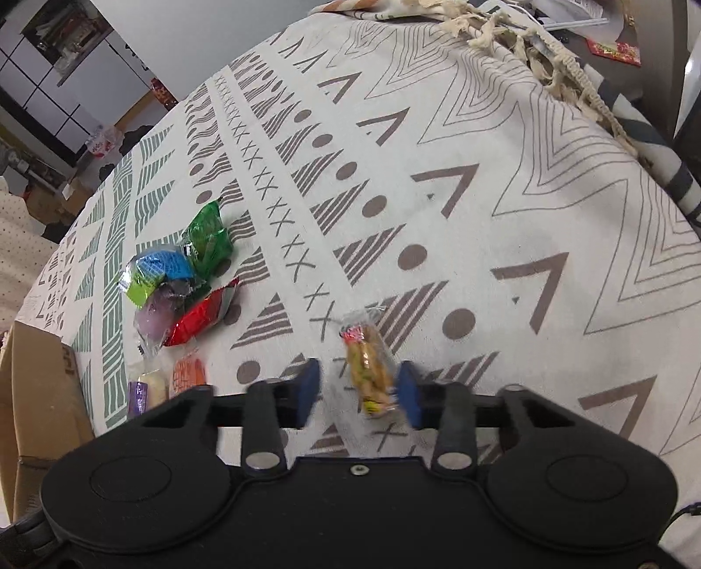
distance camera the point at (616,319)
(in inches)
5.0 inches

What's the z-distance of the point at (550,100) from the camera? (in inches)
6.0 inches

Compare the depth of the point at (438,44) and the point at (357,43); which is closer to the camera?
The point at (438,44)

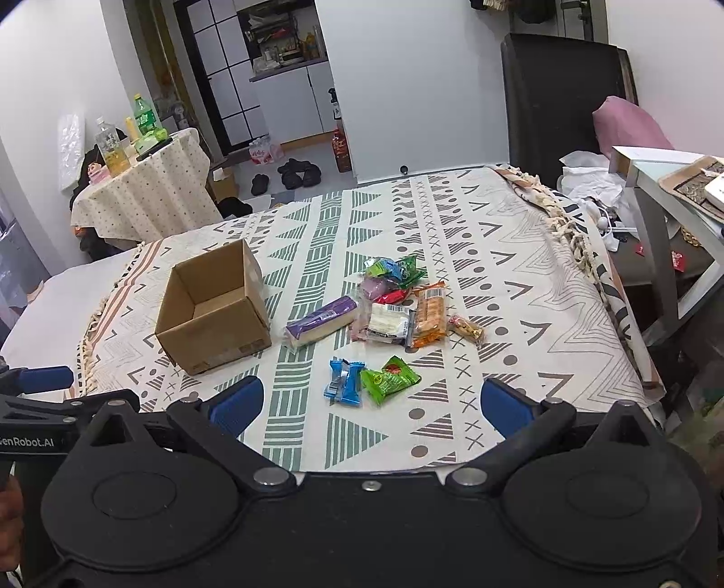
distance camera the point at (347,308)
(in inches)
19.1 inches

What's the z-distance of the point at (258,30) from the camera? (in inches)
90.4 inches

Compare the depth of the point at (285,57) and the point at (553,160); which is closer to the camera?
The point at (553,160)

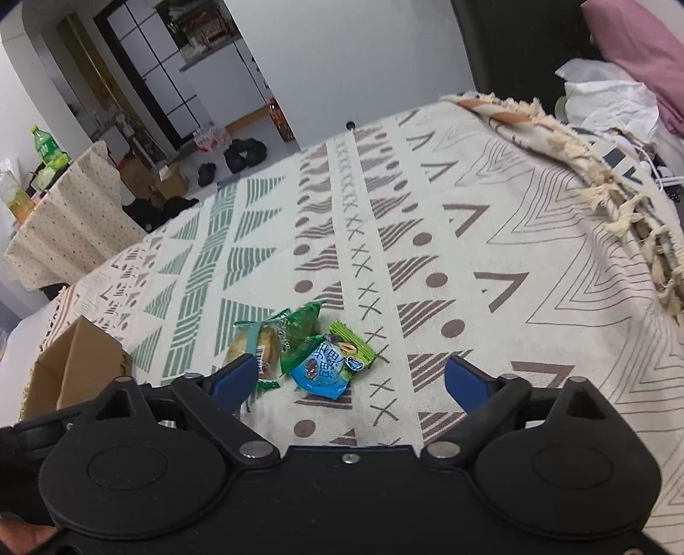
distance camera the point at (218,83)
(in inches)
81.3 inches

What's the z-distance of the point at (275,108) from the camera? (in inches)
63.1 inches

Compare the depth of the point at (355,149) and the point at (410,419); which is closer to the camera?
The point at (410,419)

